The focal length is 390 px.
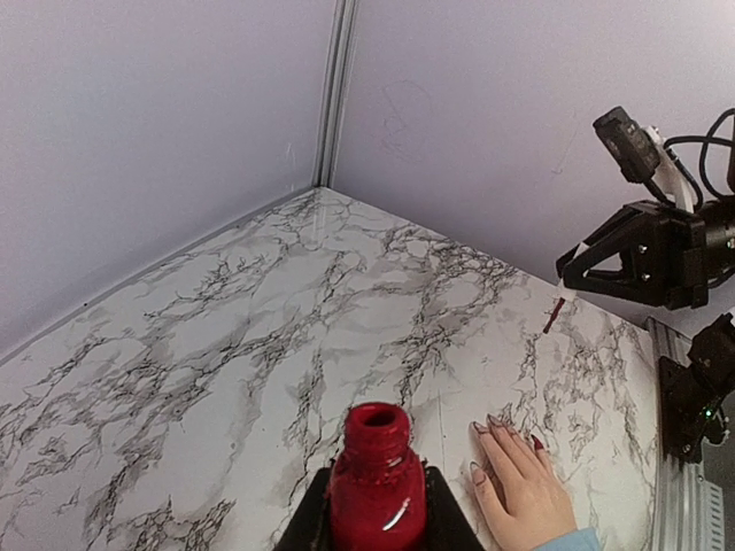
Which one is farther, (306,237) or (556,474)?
(306,237)

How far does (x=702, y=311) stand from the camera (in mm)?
550

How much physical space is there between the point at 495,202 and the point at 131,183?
59.7 cm

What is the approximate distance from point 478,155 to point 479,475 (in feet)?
1.75

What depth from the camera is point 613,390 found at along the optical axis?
1.448ft

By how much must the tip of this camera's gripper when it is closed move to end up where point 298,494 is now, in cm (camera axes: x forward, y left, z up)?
(20.1, 6.7, -12.7)

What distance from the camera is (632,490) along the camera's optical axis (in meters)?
0.32

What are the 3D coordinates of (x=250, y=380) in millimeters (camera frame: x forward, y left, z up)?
(382, 129, -102)

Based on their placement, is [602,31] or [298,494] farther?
[602,31]

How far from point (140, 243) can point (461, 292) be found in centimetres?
47.7

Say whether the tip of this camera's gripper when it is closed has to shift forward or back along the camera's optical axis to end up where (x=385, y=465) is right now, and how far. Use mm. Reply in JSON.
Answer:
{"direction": "back", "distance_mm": 25}

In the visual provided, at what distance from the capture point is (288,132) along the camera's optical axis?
2.219ft

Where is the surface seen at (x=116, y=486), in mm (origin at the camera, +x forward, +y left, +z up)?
(256, 227, -178)

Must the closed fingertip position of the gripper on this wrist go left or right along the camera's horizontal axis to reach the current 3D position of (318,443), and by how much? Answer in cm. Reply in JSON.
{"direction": "left", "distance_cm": 5.3}

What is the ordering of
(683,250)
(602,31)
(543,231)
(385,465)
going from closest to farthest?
(385,465) < (683,250) < (602,31) < (543,231)

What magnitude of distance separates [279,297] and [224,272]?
0.313 ft

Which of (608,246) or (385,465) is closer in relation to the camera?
(385,465)

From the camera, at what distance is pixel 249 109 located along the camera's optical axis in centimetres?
56.6

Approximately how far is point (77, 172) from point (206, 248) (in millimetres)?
231

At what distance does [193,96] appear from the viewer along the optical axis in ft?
1.51

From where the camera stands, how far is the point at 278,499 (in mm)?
287

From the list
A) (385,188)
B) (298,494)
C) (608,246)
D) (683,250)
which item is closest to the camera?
(683,250)

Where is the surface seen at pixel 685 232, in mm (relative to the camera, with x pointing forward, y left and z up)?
(203, -209, 34)

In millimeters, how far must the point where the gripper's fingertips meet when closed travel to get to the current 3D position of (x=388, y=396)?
311

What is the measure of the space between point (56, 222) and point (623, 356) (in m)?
0.80

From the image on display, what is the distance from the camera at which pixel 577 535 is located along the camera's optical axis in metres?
0.25

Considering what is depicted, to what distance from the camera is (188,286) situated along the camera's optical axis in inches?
18.81
